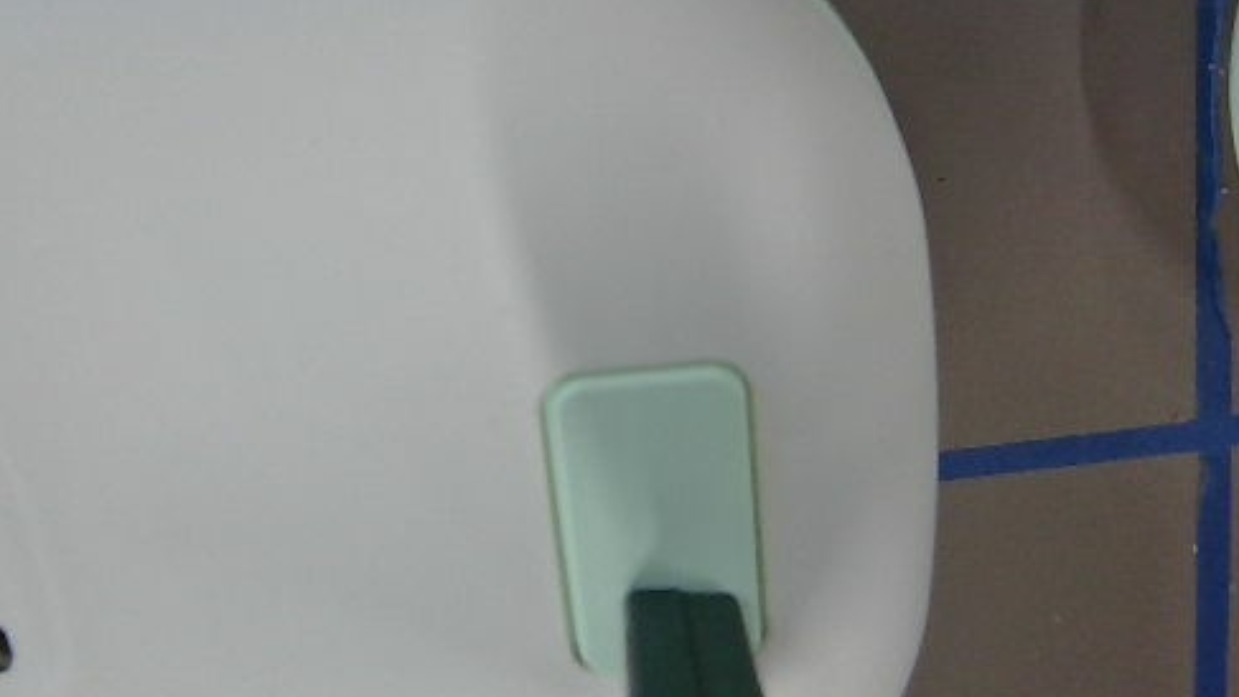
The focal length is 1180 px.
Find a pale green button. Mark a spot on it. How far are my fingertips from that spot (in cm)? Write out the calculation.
Where the fingertips would meet: pixel (682, 673), depth ≈ 16.0 cm
Pale green button: pixel (652, 482), depth ≈ 14.7 cm
Forward = object depth - fingertip depth = 14.7 - 16.0 = -1.3 cm
Right of the fingertips ≈ -0.5 cm
Down from the fingertips ≈ -2.9 cm
Straight-line distance = sqrt(forward^2 + right^2 + down^2) = sqrt((-1.3)^2 + (-0.5)^2 + (-2.9)^2) = 3.2 cm
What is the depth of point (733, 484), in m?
0.147
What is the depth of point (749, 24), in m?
0.141
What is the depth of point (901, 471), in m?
0.154
